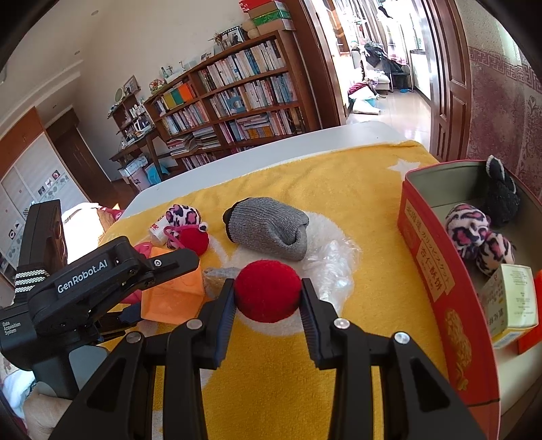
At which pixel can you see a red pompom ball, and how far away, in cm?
[268, 291], 10.6 centimetres
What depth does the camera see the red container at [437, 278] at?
11.4 centimetres
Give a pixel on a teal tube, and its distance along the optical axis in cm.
can't see any teal tube
